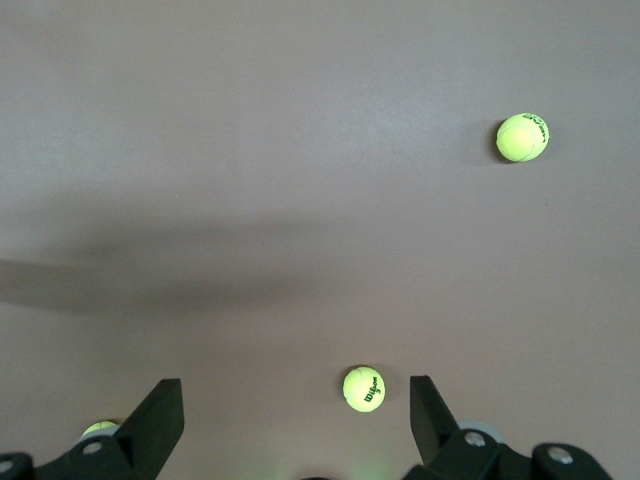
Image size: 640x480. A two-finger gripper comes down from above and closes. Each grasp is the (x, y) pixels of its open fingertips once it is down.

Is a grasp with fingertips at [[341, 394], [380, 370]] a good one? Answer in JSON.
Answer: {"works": true}

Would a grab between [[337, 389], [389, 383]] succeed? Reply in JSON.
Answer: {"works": true}

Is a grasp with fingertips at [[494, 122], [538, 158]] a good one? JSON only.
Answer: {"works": true}

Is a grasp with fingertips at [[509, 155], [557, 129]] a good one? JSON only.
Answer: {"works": false, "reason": "finger_hits_object"}

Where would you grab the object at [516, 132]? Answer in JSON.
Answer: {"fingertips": [[517, 107], [518, 167]]}

